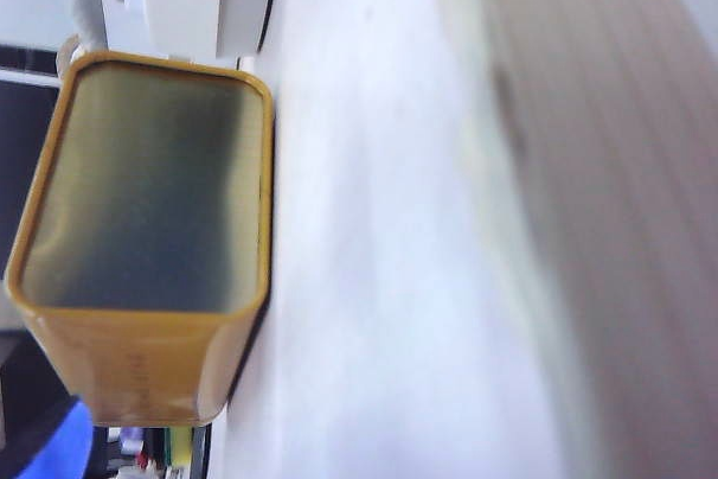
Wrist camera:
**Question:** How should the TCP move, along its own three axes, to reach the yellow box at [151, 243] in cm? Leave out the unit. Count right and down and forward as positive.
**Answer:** [-4.0, -0.1, 4.4]

